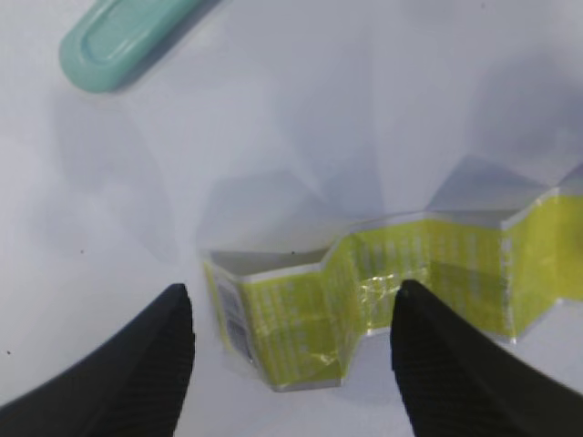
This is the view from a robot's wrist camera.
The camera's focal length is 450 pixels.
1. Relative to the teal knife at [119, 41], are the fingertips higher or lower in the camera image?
lower
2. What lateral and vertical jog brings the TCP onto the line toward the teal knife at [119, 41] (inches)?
1.6in left, 2.5in up
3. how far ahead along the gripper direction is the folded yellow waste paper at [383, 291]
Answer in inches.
0.4in
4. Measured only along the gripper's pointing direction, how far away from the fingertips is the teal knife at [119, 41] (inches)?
0.6in
